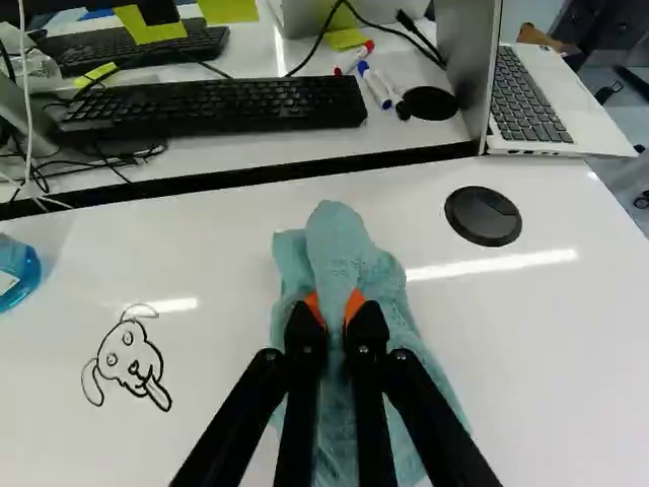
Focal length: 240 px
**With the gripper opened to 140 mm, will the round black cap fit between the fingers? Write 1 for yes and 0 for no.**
1

